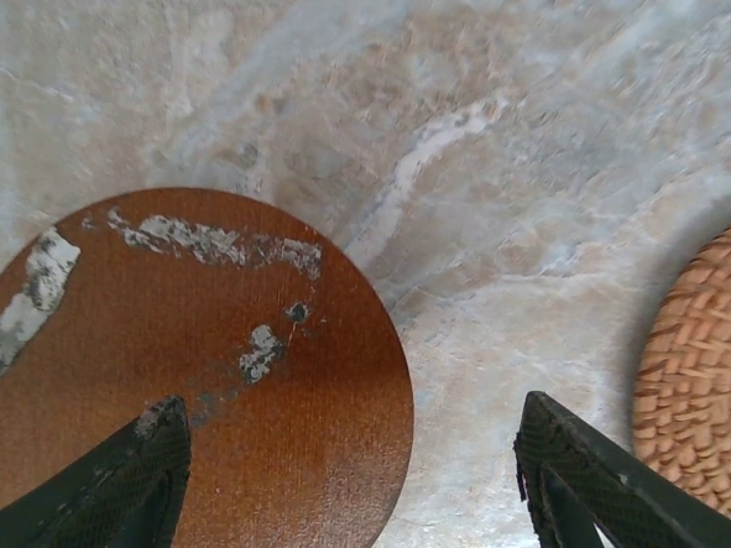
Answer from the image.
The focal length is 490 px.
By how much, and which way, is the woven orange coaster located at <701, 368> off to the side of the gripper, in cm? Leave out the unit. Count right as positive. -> 8.7
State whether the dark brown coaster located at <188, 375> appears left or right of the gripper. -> left
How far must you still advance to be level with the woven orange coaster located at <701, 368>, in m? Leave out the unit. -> 0.023
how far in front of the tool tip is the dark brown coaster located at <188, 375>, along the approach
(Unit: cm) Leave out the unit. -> 1.8
